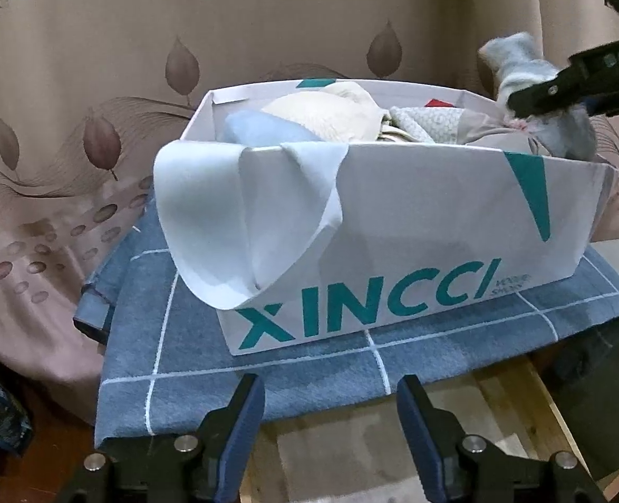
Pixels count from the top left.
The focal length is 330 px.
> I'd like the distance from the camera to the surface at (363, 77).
0.437 m
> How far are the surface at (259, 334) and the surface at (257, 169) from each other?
0.091 m
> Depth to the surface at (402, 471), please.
0.291 m
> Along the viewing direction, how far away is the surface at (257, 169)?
0.113 m
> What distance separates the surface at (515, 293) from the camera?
0.204 m
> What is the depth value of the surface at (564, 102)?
0.133 m
